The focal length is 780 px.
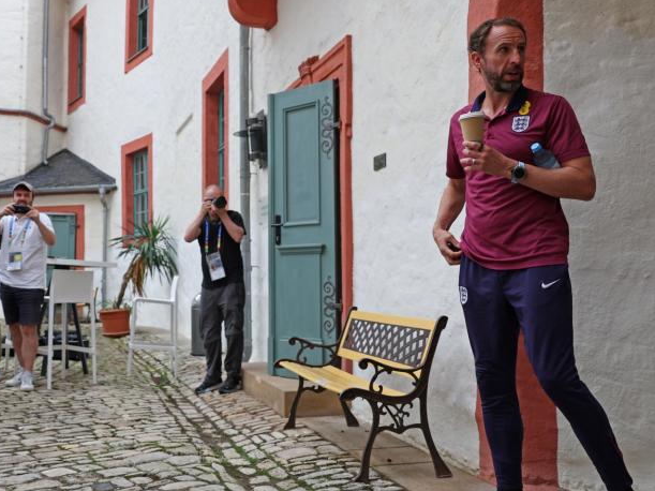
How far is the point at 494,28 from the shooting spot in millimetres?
2757

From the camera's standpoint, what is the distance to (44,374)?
7119 millimetres

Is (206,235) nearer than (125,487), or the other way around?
(125,487)

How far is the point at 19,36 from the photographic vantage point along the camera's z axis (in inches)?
599

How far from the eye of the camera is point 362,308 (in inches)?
202

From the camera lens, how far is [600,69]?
360cm

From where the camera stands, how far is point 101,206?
14.0 m

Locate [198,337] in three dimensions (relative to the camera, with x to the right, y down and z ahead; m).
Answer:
(-1.42, 1.01, 8.48)

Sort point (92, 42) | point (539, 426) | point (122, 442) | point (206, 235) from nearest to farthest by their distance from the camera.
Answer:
point (539, 426) < point (122, 442) < point (206, 235) < point (92, 42)

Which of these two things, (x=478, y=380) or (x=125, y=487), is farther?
(x=125, y=487)

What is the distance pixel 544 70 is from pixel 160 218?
28.7 feet

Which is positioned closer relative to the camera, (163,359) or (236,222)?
(236,222)

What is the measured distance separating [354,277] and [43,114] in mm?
12112

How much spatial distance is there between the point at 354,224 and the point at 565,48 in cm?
208

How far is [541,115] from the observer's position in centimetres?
272

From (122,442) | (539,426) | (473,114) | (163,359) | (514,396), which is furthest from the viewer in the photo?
(163,359)

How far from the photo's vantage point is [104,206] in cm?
1391

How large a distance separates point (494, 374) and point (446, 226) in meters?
0.62

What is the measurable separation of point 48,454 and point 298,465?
138 cm

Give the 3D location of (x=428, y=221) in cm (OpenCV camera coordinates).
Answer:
(54, -13, 428)

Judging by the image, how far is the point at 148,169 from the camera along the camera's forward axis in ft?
40.7

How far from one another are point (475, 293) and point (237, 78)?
5.79 meters

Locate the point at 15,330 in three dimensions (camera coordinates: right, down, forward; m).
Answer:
(-2.65, 0.72, 6.39)
